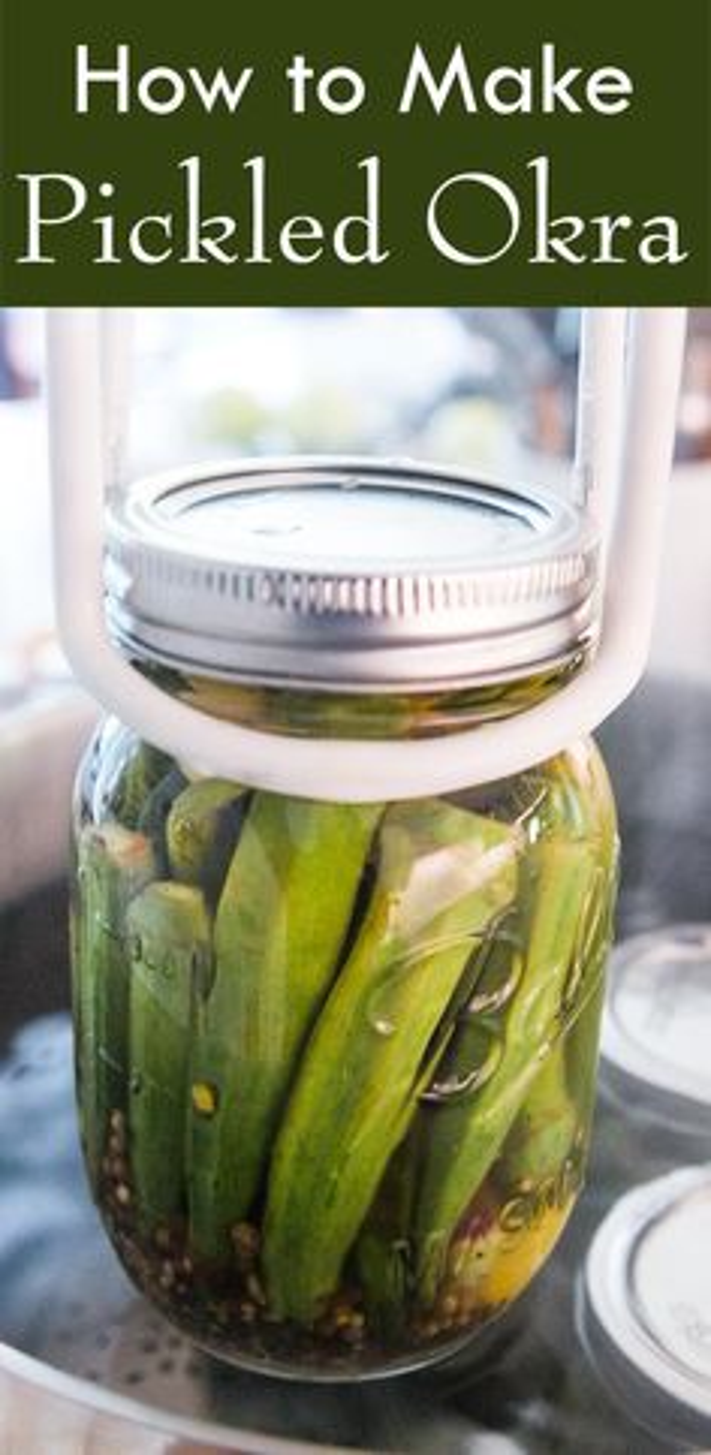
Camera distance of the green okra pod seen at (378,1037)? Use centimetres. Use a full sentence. The range from the camera to the green okra pod seen at (378,1037) is 37.9 cm.
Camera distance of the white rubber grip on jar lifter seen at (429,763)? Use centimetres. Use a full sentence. The range from the camera to the white rubber grip on jar lifter seen at (429,763) is 36.8 cm.
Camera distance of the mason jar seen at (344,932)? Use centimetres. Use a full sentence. The range from the camera to the mason jar seen at (344,932) is 37.7 cm.
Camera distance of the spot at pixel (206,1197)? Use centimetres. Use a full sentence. The range from the camera to the spot at pixel (206,1197) is 39.1 cm.
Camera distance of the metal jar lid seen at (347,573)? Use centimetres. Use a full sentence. The range from the camera to the metal jar lid seen at (347,573) is 36.9 cm.
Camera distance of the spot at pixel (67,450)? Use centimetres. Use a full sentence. The range from the camera to the spot at pixel (67,450) is 37.1 cm.
